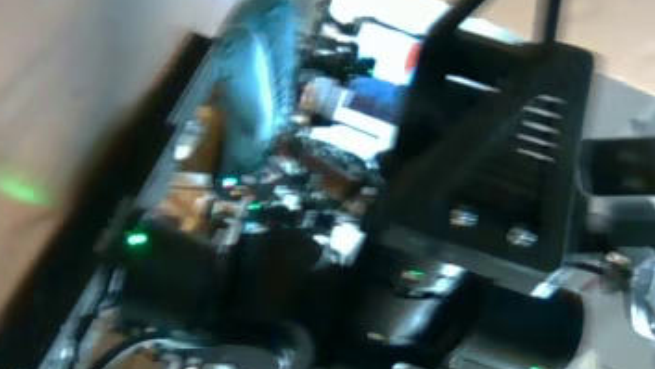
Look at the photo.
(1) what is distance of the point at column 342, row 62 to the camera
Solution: Around 236.5 centimetres.
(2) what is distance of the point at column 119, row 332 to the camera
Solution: Around 35.4 centimetres.
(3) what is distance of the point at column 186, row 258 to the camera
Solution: Around 34.8 centimetres.
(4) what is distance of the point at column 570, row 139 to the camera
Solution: Around 20.0 centimetres.
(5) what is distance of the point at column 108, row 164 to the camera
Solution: Around 38.5 centimetres.
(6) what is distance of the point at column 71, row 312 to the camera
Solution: Around 31.5 centimetres.
